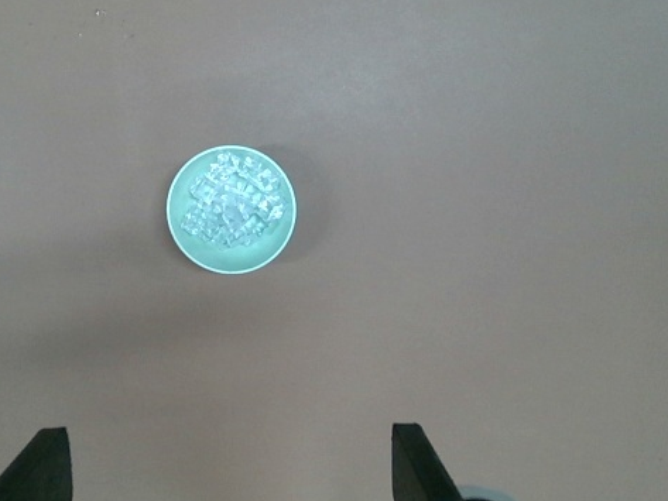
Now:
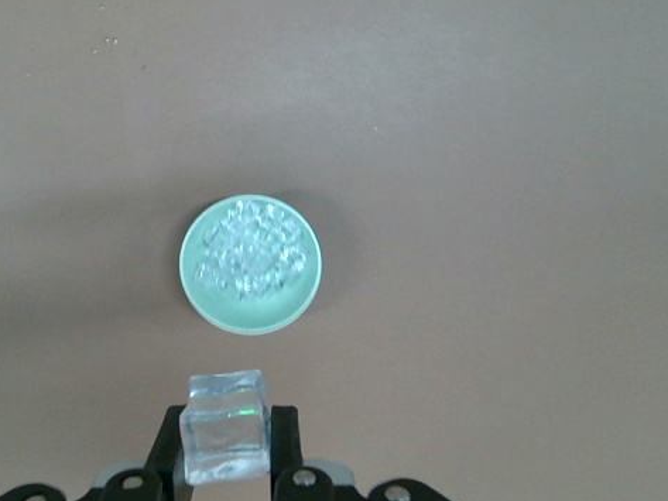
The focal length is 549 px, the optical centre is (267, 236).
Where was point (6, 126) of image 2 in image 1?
[8, 93]
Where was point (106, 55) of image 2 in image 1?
[97, 26]
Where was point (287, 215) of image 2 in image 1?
[264, 165]
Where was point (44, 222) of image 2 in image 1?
[44, 180]
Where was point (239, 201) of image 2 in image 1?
[220, 153]
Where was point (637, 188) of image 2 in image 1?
[585, 135]
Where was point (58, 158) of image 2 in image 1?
[56, 121]
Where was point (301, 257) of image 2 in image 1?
[279, 205]
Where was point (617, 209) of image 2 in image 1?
[568, 155]
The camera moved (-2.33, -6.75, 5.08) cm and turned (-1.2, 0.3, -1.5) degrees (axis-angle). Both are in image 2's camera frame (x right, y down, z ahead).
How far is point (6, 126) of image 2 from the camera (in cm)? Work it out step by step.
Same point in image 1: (8, 93)
Lens distortion: small
Without the rotation = (8, 93) rotated by (1.2, -0.3, 1.5) degrees = (7, 73)
Parallax in y = 73 − 126 = -53 px
Pixels from centre = 73 − 236 = -163 px
Depth = (focal length × move down − pixels from centre × move ahead) ÷ parallax = (549 × (-6.75) − (-163) × 5.08) ÷ (-53) = (-3705.75 − (-828.04)) ÷ (-53) = -2877.71 ÷ (-53) = 54.3 cm
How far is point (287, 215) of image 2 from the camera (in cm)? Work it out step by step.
Same point in image 1: (264, 165)
Lens distortion: small
Without the rotation = (264, 165) rotated by (1.2, -0.3, 1.5) degrees = (263, 153)
Parallax in y = 153 − 215 = -62 px
Pixels from centre = 153 − 236 = -83 px
Depth = (focal length × move down − pixels from centre × move ahead) ÷ parallax = (549 × (-6.75) − (-83) × 5.08) ÷ (-62) = (-3705.75 − (-421.64)) ÷ (-62) = -3284.11 ÷ (-62) = 53.0 cm
